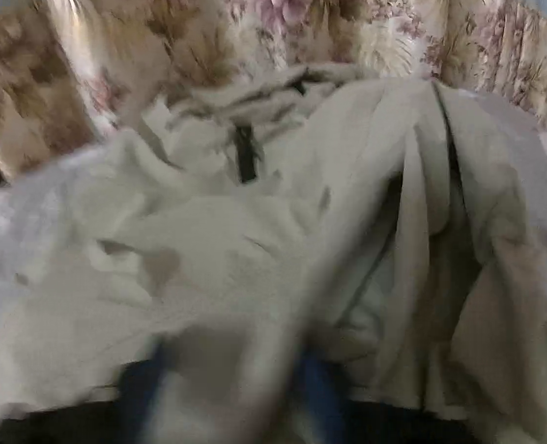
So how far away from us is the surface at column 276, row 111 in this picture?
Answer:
0.252 m
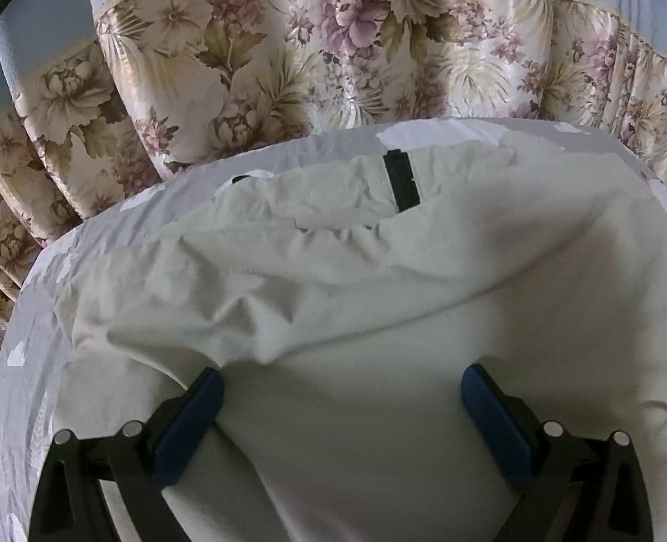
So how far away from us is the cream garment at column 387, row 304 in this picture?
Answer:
0.123 m
